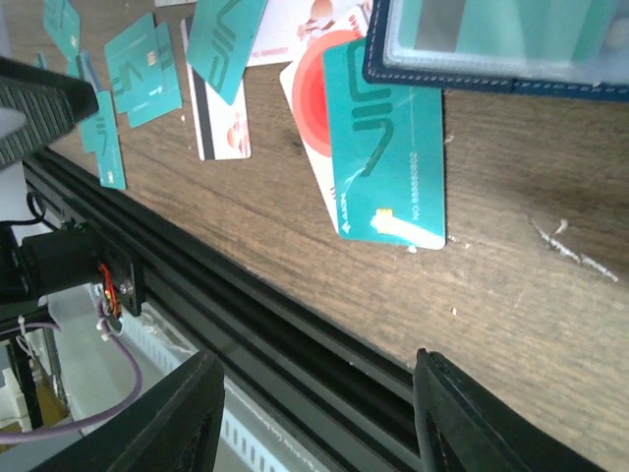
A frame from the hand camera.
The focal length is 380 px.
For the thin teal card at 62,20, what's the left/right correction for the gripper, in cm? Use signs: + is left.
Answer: 24.3
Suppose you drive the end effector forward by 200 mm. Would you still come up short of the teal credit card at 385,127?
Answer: Nope.
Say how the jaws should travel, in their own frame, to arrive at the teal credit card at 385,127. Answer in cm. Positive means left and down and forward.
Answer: (-2.7, -4.5, 9.0)
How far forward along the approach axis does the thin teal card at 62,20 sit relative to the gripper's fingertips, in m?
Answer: 0.338
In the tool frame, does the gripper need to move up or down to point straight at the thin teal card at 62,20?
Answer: up
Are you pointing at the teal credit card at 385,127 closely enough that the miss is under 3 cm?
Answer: Nope.
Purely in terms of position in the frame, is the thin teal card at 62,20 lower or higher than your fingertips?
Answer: Higher.
